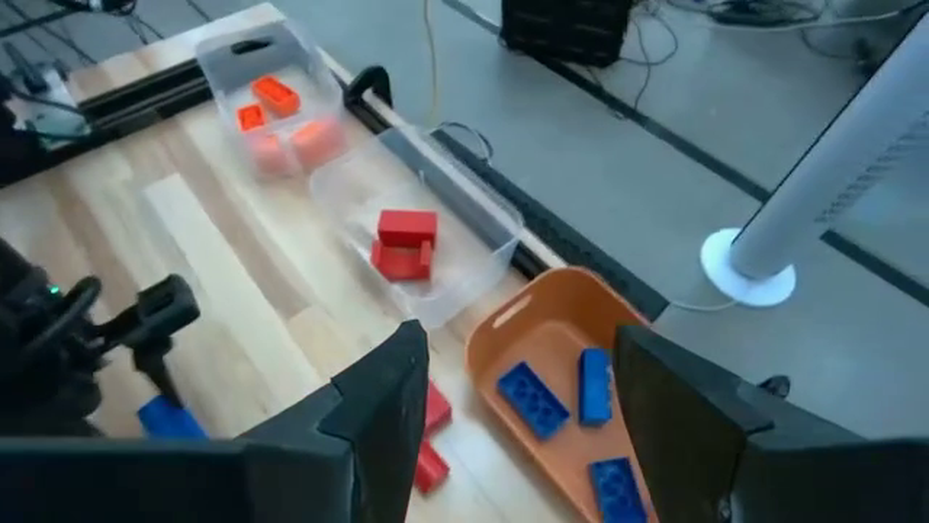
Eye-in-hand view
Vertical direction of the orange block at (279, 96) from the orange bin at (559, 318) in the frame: up
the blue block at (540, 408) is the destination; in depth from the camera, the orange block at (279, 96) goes closer
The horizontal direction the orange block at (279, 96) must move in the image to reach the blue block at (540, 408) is right.
